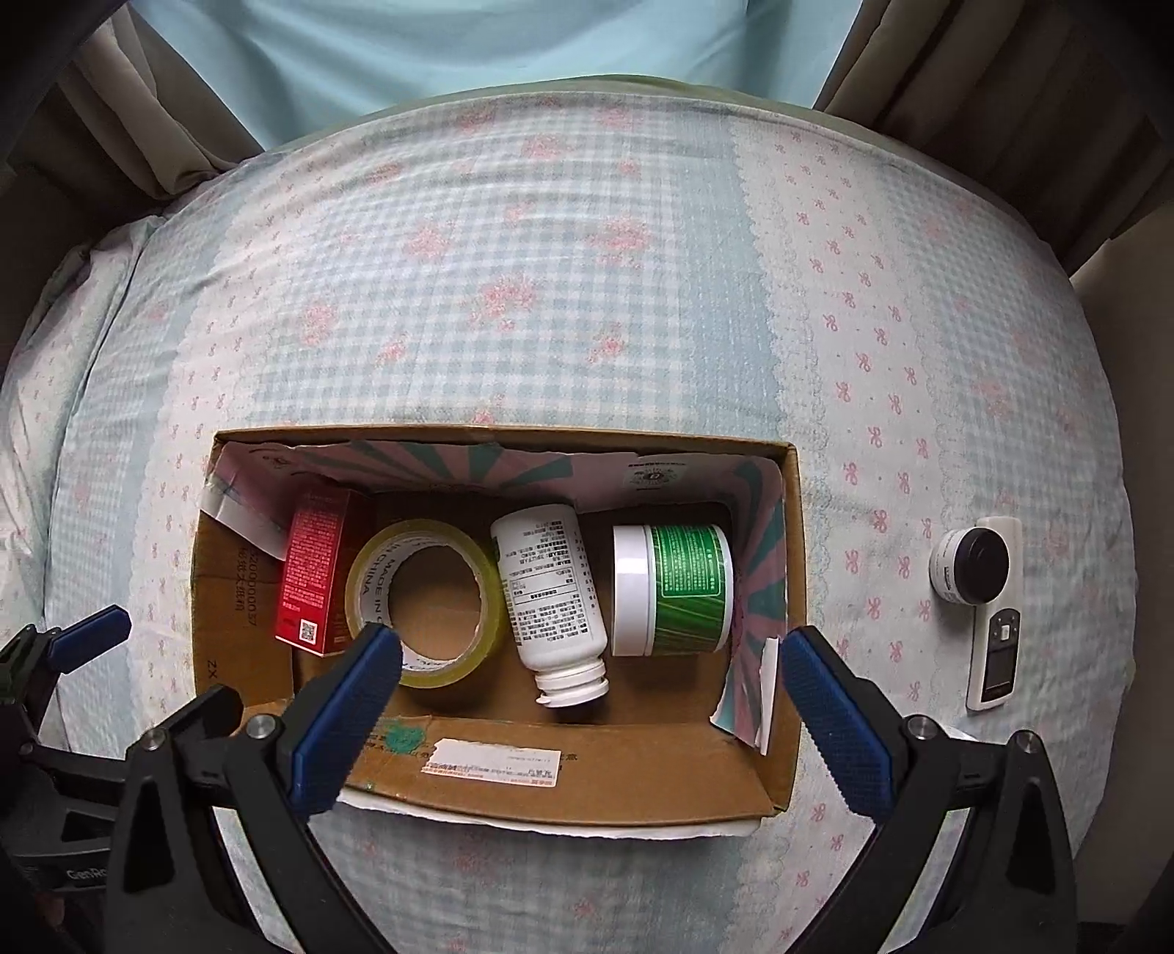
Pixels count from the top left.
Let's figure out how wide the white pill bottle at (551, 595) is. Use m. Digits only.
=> 0.048
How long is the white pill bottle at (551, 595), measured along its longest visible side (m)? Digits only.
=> 0.108
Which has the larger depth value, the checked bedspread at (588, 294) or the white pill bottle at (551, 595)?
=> checked bedspread
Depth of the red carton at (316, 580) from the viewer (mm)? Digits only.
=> 235
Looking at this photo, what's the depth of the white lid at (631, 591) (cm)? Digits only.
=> 20.3
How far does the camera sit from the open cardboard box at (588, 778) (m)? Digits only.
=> 0.184
